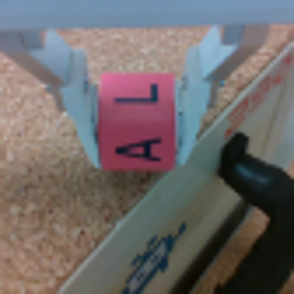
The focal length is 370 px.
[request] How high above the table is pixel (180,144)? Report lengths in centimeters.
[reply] roughly 2.2 cm
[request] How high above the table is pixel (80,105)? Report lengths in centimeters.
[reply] roughly 5.6 cm
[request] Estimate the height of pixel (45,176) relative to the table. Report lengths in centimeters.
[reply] roughly 0.0 cm
